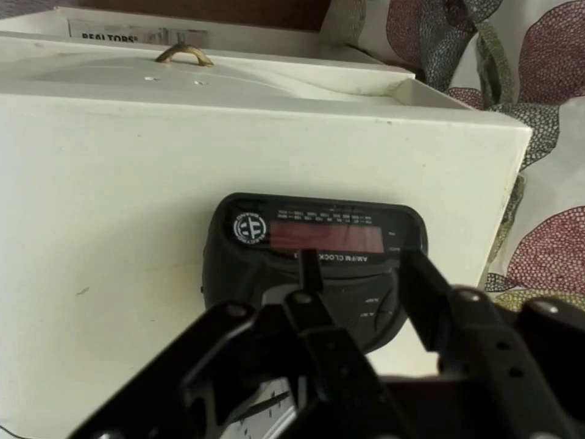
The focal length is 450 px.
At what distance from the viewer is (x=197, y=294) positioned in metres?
0.30

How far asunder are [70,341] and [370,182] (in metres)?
0.23

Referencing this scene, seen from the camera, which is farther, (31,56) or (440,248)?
(31,56)

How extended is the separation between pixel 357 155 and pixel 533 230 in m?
0.23

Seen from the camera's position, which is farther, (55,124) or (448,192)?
(448,192)

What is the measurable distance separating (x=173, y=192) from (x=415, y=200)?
15.3 centimetres

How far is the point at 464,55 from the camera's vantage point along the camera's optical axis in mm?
516

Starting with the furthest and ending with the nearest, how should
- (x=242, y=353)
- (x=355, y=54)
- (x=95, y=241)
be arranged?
(x=355, y=54)
(x=95, y=241)
(x=242, y=353)

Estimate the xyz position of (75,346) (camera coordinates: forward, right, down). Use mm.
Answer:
(307, -151, 88)

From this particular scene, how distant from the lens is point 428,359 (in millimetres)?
364

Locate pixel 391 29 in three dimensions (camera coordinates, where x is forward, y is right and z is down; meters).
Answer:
(0.588, 0.129, -0.248)

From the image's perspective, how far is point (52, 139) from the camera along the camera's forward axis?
24.0 cm

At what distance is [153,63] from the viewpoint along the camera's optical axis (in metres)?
0.36

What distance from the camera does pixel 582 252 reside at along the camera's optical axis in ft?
1.30

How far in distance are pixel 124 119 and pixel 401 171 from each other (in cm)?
16.6

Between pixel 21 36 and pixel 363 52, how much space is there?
421mm

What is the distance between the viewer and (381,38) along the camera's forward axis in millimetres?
602

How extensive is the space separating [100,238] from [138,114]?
0.269 feet

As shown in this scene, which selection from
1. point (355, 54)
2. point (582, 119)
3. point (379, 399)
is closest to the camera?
point (379, 399)

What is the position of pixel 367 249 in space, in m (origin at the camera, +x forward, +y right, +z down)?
(0.261, 0.043, 0.017)

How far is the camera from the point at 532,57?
1.539 ft

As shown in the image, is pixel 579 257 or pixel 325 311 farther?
pixel 579 257

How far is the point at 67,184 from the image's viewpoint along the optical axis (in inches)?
9.95
